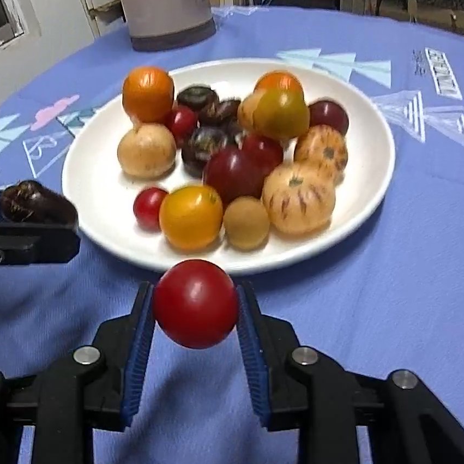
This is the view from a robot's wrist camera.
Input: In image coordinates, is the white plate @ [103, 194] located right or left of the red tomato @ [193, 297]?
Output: Left
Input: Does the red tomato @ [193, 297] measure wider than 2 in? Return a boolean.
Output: False
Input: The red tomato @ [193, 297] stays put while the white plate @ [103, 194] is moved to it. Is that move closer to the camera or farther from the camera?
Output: Closer
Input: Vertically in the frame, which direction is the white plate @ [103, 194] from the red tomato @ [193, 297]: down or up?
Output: Up
